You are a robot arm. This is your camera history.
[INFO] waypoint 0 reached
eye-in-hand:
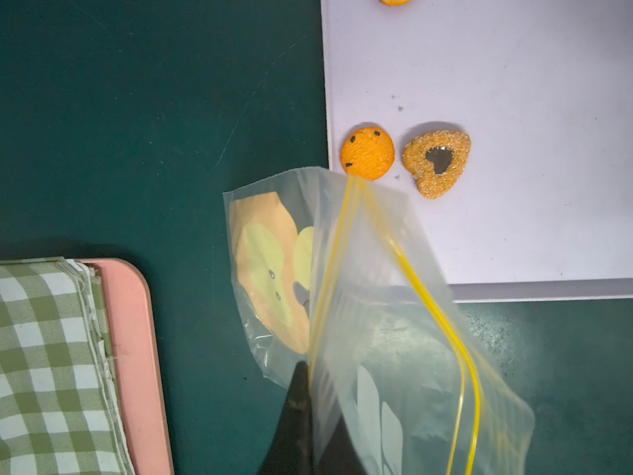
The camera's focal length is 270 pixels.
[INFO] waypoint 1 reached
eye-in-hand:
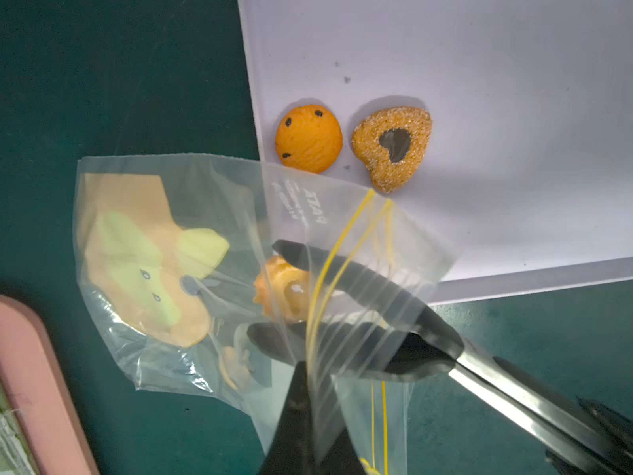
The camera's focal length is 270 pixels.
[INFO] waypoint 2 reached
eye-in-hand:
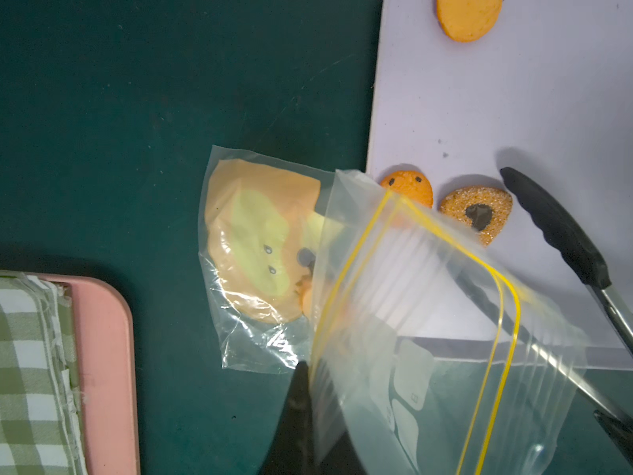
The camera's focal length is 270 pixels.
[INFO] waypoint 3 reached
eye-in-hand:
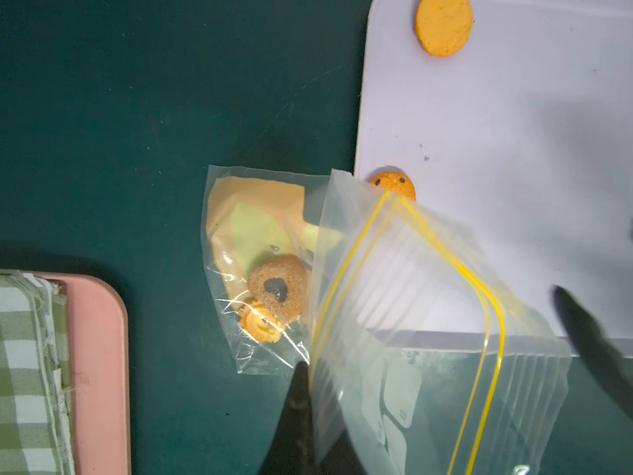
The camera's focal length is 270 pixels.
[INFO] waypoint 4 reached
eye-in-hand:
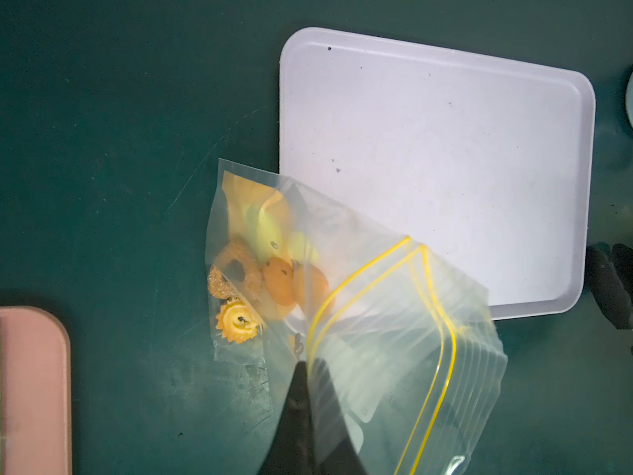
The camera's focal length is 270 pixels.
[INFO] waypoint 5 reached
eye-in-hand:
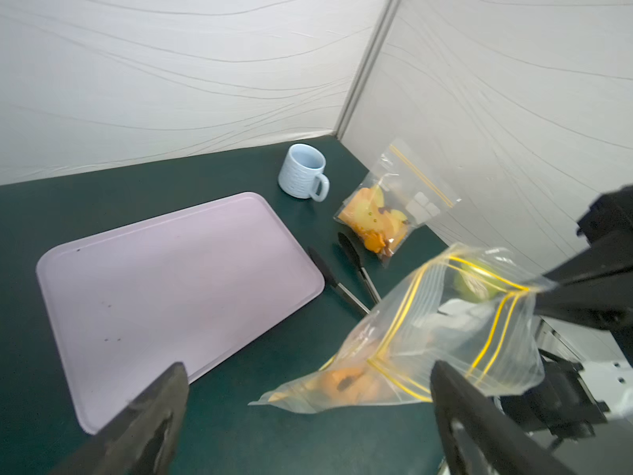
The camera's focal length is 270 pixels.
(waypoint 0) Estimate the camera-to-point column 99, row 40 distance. 21.5 centimetres
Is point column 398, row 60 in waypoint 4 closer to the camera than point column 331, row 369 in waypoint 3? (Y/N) N
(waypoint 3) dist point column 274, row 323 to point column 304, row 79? 18.1 centimetres
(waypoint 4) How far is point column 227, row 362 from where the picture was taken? 25.2 centimetres
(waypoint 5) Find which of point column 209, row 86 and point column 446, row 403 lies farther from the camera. point column 209, row 86
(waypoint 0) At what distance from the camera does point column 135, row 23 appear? 21.1 centimetres
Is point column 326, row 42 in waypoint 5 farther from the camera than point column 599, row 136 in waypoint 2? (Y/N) Y
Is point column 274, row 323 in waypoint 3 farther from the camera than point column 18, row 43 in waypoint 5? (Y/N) N
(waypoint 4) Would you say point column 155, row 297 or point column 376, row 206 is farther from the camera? point column 376, row 206
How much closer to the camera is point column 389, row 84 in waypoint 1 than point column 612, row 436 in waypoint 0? 8.7 centimetres
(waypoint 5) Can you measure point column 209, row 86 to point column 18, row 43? 27.8 centimetres
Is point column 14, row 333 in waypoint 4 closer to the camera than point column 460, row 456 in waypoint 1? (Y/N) Y
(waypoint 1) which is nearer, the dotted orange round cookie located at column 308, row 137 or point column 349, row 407 the dotted orange round cookie located at column 308, row 137
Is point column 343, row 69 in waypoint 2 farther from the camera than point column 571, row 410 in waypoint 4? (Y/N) N
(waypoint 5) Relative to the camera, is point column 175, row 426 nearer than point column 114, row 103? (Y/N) Y
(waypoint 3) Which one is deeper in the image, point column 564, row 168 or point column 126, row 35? point column 564, row 168
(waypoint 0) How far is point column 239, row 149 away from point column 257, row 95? 4.4 centimetres
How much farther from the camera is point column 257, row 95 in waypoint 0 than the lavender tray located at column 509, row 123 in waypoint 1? 3.5 centimetres
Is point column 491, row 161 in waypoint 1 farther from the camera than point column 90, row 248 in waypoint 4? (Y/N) N
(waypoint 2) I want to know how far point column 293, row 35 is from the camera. 17.4 centimetres
